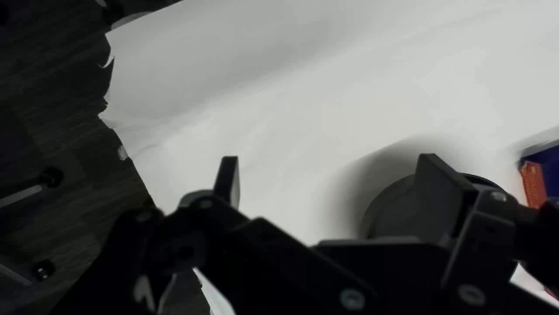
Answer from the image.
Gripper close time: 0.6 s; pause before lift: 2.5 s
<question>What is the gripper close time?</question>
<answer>0.6 s</answer>
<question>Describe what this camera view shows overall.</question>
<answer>A dark gripper reaches in from the bottom over a surface covered with a white sheet. A round black object sits partly hidden behind the gripper's right finger, and something blue and orange is at the right edge. Dark flooring is visible on the left.</answer>
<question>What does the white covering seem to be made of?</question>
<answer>It seems to be made of paper.</answer>
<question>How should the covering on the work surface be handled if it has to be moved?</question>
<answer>Lift it gently, since its edge already looks torn and it could rip further.</answer>
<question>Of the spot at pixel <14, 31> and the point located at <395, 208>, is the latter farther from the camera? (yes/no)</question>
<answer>no</answer>
